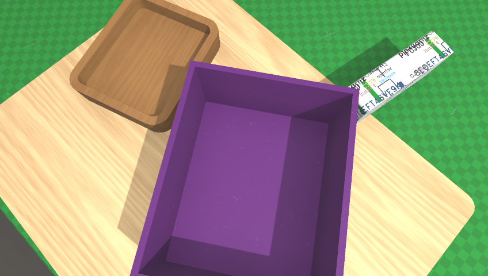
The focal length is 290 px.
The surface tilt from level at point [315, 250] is 88 deg.
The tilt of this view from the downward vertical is 17 deg.
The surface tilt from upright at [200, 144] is 90 deg.
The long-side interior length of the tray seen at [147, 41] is 12 cm.
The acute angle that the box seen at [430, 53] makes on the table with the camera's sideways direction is 34 deg.
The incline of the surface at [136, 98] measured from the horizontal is 0 deg.
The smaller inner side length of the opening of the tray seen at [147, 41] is 10 cm.
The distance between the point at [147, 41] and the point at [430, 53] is 31 cm.
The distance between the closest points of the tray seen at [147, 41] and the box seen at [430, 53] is 15 cm.
